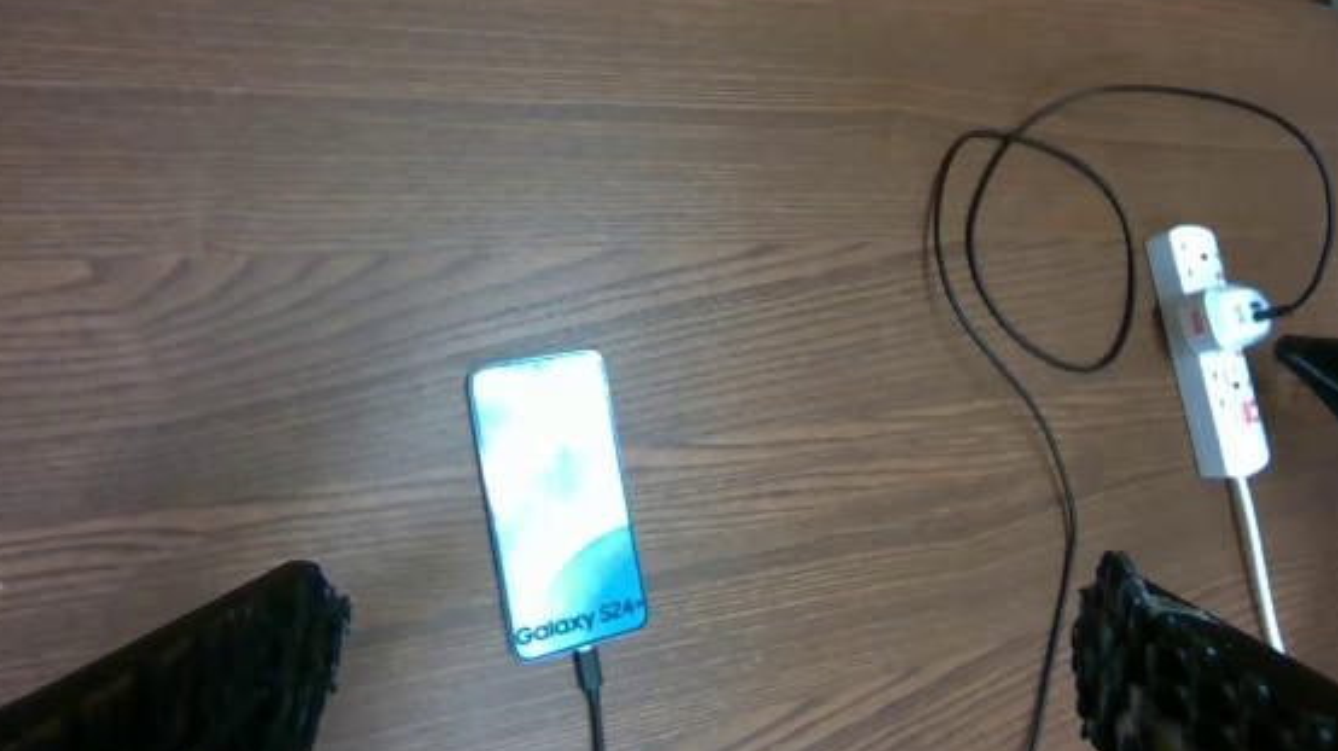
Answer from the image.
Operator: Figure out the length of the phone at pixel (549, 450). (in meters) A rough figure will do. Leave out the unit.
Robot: 0.16
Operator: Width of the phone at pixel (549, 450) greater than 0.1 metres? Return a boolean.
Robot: False
